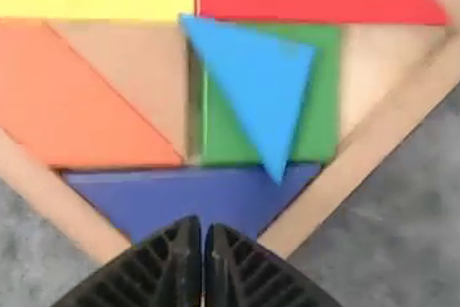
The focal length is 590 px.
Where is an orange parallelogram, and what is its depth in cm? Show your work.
Location: (33, 85)
Opposite edges: (2, 128), (74, 51)
Size in the image = √((74 − 2)² + (128 − 51)²) = 105 px
Actual size ≈ 2.6 cm
Distance = focal length × actual size / size in the image = 590 × 2.6 / 105 = 14.6 cm
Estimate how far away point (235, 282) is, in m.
0.107
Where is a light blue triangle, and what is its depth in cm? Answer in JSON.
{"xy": [256, 85], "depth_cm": 15.7}
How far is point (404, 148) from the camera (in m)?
0.176
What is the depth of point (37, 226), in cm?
16.5
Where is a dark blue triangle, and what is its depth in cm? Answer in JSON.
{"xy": [191, 190], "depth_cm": 16.2}
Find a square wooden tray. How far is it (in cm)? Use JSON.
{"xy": [406, 113], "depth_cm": 16.9}
